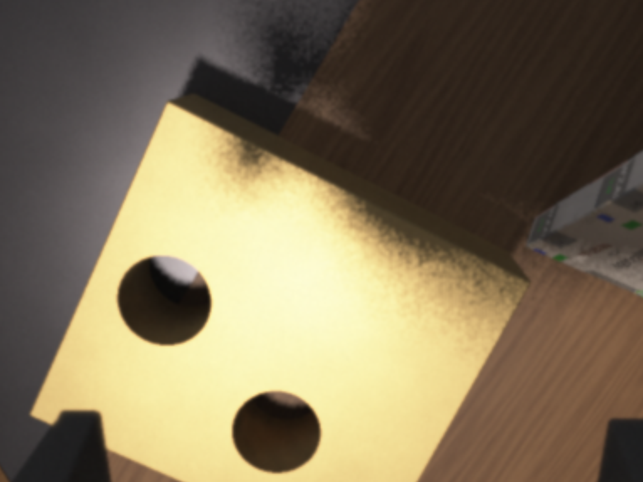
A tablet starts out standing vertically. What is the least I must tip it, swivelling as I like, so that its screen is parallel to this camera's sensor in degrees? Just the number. 78
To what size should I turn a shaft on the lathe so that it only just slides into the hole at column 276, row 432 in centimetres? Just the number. 2.7
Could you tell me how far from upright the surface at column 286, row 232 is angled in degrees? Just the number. 90
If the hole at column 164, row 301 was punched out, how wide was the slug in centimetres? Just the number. 2.8
